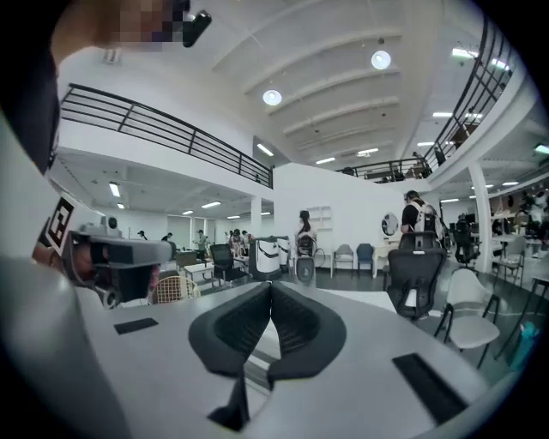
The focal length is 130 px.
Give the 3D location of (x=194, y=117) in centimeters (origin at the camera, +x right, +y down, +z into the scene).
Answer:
(-186.8, -236.1, 231.0)

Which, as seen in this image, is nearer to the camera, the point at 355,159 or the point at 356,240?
the point at 356,240

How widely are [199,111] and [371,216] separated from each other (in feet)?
16.787

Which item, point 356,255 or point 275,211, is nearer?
point 356,255

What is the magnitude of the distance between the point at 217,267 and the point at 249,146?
3737 millimetres

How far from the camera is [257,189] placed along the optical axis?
3.827m

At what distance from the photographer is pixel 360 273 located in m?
2.727

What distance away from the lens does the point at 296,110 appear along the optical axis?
4.031m

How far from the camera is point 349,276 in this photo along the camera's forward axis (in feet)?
8.656

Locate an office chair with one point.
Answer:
(415, 274)

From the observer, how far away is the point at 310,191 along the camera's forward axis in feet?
12.321

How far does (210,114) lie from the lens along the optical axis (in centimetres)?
267.7

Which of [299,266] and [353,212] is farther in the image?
[353,212]

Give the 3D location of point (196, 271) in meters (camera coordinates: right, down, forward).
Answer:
(-1.446, 1.019, 2.100)

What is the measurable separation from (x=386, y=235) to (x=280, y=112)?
544.6cm

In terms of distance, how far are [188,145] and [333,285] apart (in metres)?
4.071

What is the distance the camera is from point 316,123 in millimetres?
4453

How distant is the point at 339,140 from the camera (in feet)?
16.828
